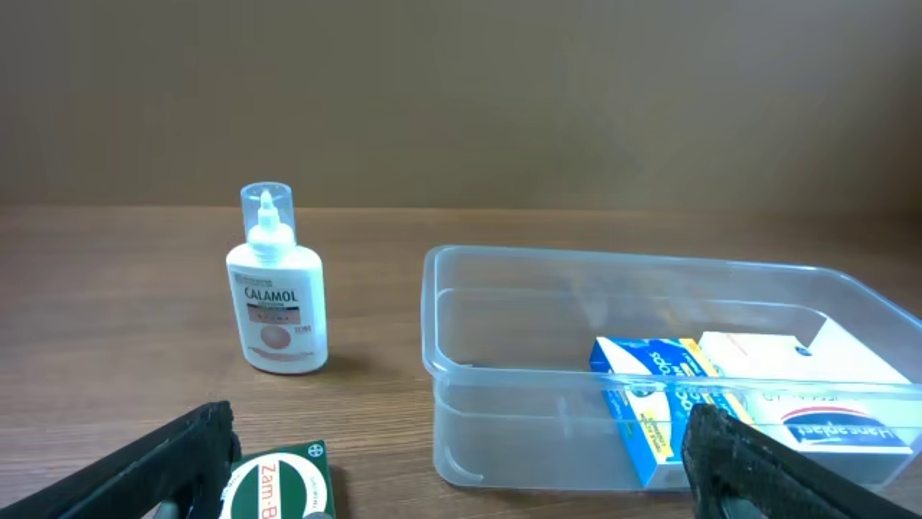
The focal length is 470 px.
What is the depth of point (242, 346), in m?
0.340
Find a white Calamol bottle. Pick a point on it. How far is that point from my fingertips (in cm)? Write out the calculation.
Where the fingertips would meet: at (457, 426), depth ≈ 9.5 cm
White Calamol bottle: at (274, 267), depth ≈ 29.4 cm
Ahead = object depth − fingertip depth = 29.4 − 9.5 = 19.9 cm
Right of the fingertips ≈ -11.7 cm
Down from the fingertips ≈ -2.9 cm
Total distance = √(ahead² + right² + down²) = √(19.9² + (-11.7)² + (-2.9)²) = 23.3 cm
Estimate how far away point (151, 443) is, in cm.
7.3
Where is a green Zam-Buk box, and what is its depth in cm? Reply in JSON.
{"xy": [280, 483], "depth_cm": 23.8}
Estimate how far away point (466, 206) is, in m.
0.646
